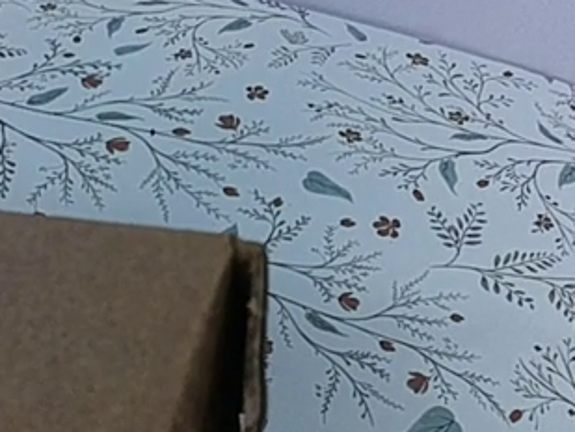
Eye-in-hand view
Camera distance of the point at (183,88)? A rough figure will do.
43 centimeters

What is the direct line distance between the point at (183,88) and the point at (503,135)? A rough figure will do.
23 centimeters

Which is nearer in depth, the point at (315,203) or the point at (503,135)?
the point at (315,203)

